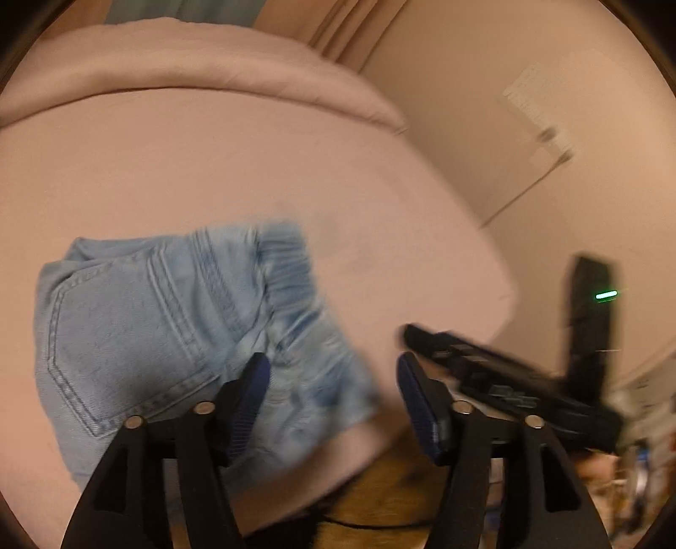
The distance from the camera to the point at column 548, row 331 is 82.8 cm.
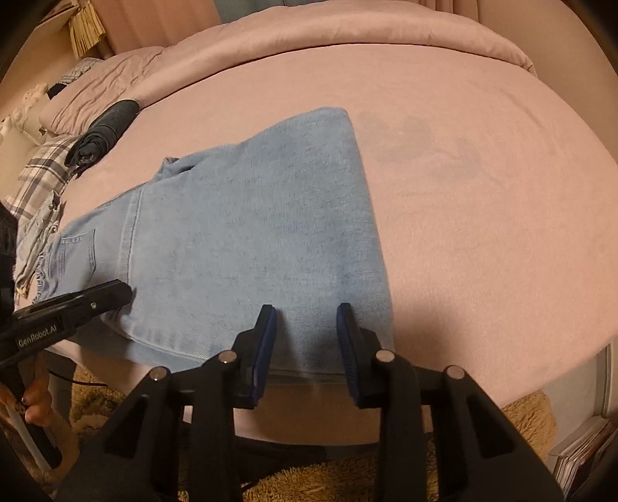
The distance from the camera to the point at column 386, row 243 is 15.2 cm.
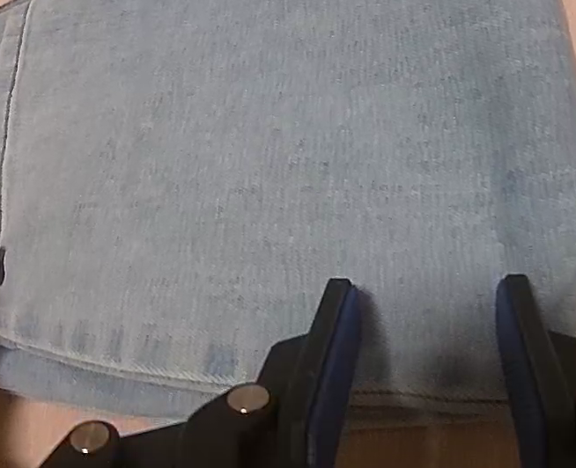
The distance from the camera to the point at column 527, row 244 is 12.1 cm.
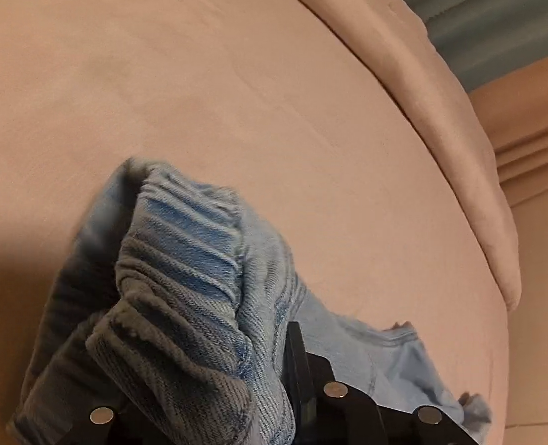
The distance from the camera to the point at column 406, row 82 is 47.6 cm.
